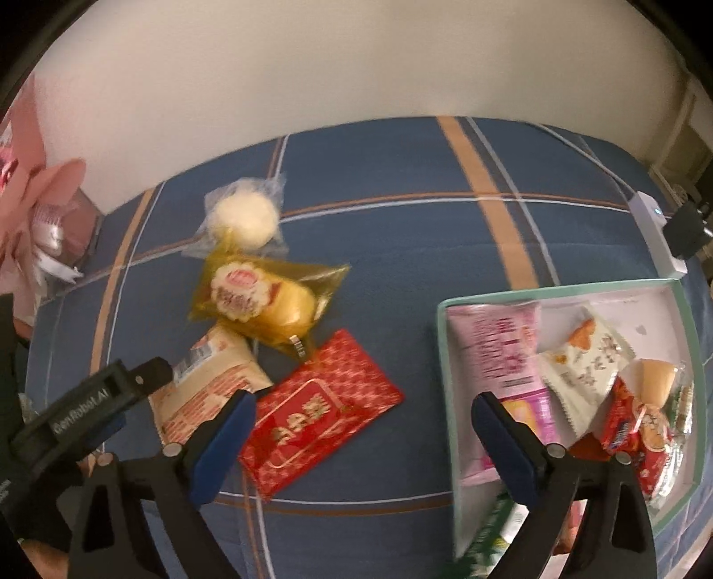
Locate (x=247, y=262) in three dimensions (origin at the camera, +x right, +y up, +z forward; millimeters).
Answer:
(-70, 30, 156)

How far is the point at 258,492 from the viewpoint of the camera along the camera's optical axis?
0.146 metres

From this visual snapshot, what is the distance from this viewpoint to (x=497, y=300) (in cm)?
15.0

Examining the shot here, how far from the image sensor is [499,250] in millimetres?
194

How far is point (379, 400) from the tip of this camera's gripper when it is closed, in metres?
0.035

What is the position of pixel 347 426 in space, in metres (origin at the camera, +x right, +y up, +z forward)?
(-0.008, -0.067, 0.152)

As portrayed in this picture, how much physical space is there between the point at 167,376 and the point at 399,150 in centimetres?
29.2

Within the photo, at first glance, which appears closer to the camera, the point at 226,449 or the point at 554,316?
the point at 226,449

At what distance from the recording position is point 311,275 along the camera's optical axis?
0.162 m

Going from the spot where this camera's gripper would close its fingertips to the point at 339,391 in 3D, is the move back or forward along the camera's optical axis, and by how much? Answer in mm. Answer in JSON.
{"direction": "forward", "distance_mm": 31}

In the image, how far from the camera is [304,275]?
16.1cm

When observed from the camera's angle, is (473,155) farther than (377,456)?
Yes

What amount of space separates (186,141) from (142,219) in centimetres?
12.4

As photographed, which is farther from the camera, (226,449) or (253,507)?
(253,507)

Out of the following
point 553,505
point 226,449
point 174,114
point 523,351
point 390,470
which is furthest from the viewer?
point 174,114

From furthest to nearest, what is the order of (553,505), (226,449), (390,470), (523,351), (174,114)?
(174,114), (390,470), (523,351), (226,449), (553,505)

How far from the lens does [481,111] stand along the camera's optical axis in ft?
0.874

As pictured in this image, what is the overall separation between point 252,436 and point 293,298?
0.298 feet

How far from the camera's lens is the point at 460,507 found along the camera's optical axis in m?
0.109

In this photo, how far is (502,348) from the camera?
0.426 feet

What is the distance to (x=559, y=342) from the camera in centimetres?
15.9

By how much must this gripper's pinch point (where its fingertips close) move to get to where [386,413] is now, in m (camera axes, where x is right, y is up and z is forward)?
(0.014, -0.026, 0.030)

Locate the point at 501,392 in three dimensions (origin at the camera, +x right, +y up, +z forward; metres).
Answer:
(0.071, -0.040, 0.122)

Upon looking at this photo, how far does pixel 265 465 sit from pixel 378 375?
93 mm

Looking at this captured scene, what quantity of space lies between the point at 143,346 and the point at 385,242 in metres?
0.241

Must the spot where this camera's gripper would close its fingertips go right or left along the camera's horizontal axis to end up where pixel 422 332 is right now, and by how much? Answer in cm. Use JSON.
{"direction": "right", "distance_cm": 3.9}

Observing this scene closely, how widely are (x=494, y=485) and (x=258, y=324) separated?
0.577ft
